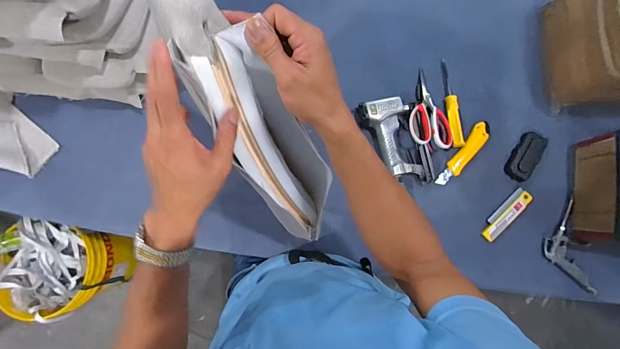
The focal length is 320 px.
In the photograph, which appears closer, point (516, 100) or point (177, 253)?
point (177, 253)

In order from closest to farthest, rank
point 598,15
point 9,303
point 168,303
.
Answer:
point 168,303, point 598,15, point 9,303

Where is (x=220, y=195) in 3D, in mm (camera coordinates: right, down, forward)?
(-194, 45, 689)

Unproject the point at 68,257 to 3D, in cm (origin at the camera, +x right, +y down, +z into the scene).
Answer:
(-80.2, 27.5, 105.8)

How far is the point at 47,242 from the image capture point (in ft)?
3.453

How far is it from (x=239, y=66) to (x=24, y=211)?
0.728 m

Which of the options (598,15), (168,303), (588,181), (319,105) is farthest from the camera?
(588,181)

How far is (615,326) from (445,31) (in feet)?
4.139

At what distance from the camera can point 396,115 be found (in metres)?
0.687

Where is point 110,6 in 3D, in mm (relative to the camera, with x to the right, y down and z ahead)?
(-326, -275, 520)

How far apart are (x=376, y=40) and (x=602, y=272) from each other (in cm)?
77.3

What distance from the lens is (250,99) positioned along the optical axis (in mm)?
353

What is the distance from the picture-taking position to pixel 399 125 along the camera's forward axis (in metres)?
0.693

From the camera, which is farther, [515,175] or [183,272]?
[515,175]

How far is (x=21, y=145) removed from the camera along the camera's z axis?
69.7 centimetres

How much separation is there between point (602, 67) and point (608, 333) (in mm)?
1160

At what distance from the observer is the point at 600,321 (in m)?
1.166

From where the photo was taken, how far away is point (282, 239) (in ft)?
2.249

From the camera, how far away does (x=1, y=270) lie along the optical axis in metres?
1.055

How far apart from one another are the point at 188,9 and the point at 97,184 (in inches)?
23.64

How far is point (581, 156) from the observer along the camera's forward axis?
68.1 centimetres

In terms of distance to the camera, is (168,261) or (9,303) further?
(9,303)

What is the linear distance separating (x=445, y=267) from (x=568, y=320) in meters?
1.324
